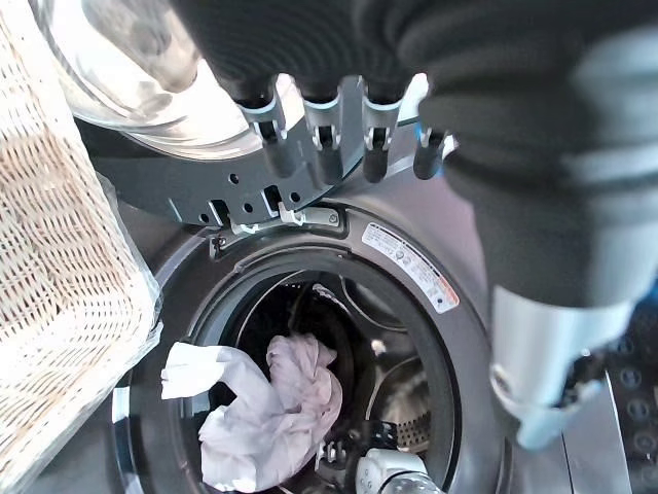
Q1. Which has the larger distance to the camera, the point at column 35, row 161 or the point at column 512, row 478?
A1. The point at column 512, row 478

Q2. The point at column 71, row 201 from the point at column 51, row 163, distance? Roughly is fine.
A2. 3 cm

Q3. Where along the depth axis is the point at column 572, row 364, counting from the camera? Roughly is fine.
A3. 8 cm

